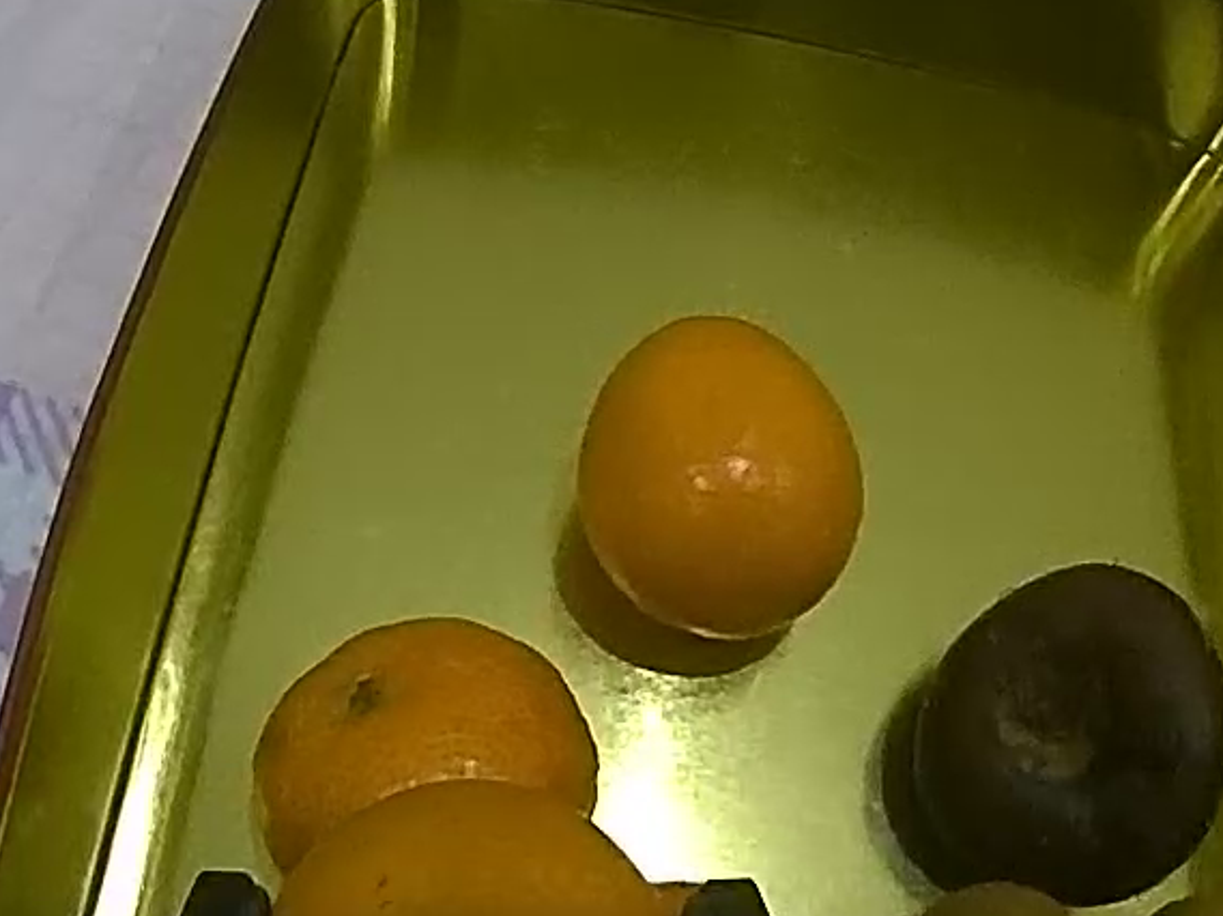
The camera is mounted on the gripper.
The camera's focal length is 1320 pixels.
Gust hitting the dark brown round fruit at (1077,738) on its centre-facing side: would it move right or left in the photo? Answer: right
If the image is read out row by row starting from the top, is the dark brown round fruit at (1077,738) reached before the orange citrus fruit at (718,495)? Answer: no
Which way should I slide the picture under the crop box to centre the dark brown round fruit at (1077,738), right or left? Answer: left
